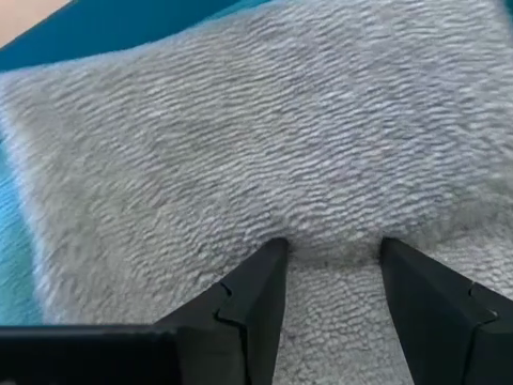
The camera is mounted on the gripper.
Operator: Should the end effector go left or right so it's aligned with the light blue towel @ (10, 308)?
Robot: left
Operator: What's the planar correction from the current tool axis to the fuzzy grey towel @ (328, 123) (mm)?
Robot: 4mm left; 40mm up
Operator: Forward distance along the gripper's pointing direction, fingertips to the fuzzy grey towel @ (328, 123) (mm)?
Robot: 13mm
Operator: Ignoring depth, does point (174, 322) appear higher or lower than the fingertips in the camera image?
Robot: lower
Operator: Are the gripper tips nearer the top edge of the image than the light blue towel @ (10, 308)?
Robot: yes
